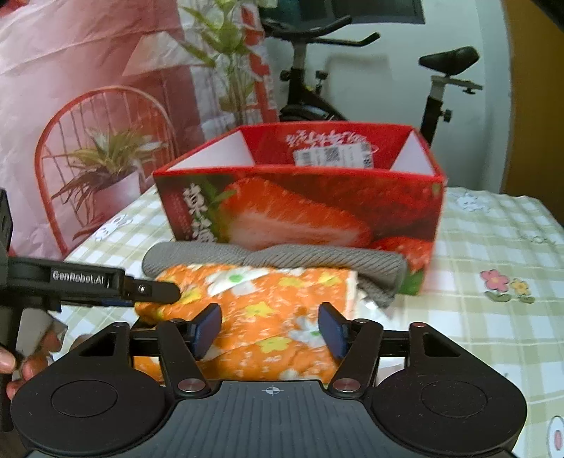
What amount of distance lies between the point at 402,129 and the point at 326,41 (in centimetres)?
102.3

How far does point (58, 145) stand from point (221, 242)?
50.1cm

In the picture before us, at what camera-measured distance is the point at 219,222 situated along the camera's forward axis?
286 mm

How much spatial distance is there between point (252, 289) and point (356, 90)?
4.235ft

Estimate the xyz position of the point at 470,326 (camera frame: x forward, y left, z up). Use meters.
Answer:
(0.192, -0.195, -0.078)

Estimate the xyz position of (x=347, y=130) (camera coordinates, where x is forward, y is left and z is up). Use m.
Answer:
(0.376, -0.124, 0.183)

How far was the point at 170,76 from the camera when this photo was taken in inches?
23.85

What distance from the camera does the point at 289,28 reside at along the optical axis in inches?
35.29

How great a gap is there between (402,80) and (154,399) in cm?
136.9

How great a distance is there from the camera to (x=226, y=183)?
0.250 meters

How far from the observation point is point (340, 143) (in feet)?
1.289

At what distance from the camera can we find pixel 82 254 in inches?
16.64

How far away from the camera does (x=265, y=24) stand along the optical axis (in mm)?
798

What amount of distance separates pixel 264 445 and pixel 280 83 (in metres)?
1.291

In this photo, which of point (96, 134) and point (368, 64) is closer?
point (96, 134)

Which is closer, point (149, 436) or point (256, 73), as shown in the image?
point (149, 436)

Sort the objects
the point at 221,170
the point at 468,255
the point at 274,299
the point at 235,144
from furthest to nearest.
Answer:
the point at 235,144, the point at 468,255, the point at 221,170, the point at 274,299

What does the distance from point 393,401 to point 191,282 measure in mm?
202

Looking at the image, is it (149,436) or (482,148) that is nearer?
(149,436)

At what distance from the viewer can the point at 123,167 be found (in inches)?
23.25

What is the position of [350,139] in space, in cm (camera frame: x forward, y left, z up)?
(38.2, -12.9, 17.1)

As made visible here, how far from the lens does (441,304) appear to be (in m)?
0.223

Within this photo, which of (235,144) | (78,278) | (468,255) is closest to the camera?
(78,278)
